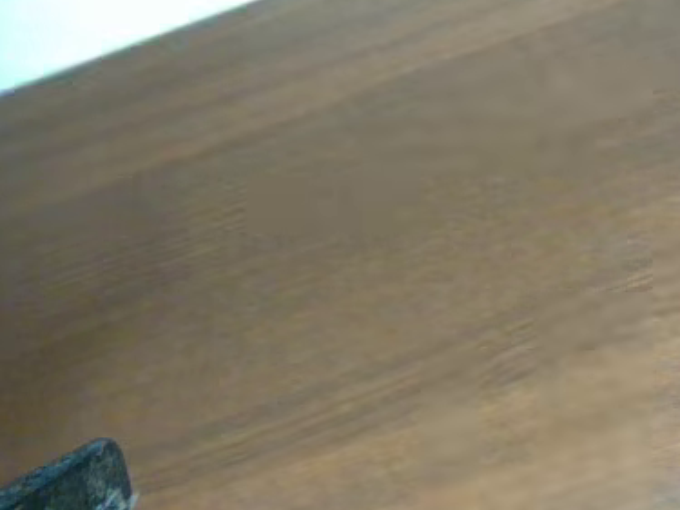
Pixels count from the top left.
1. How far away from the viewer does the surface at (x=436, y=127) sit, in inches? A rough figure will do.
approximately 19 in
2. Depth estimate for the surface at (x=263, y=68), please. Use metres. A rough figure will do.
approximately 0.56 m
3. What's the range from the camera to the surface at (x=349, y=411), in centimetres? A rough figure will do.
approximately 42 cm
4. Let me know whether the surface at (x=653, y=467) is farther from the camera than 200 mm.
yes
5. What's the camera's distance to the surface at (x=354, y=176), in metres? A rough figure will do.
approximately 0.49 m
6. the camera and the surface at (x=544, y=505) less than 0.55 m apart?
yes
